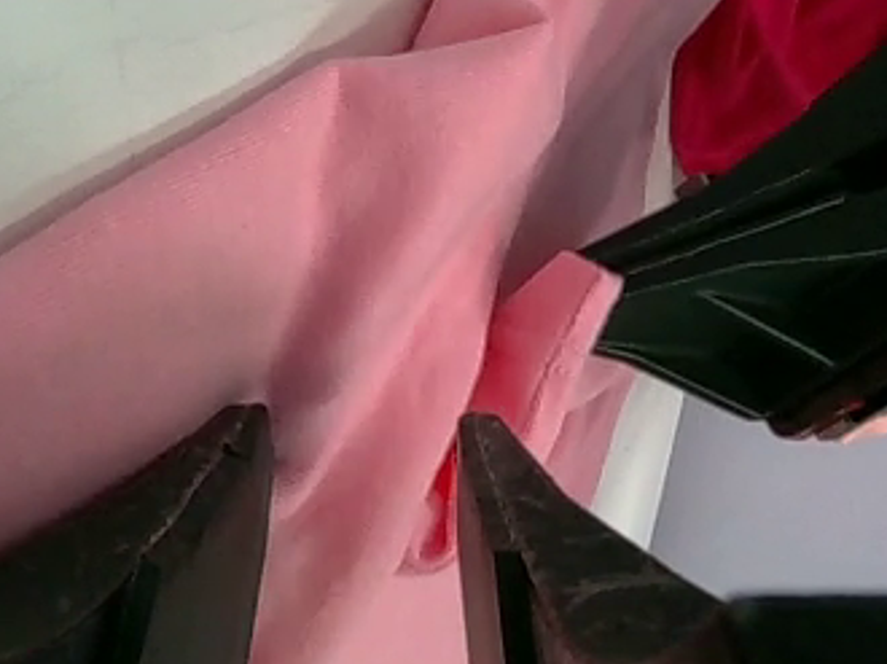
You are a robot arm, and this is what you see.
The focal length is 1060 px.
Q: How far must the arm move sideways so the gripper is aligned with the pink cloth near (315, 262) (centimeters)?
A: Left: 0.6 cm.
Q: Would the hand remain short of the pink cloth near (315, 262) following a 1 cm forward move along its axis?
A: Yep.
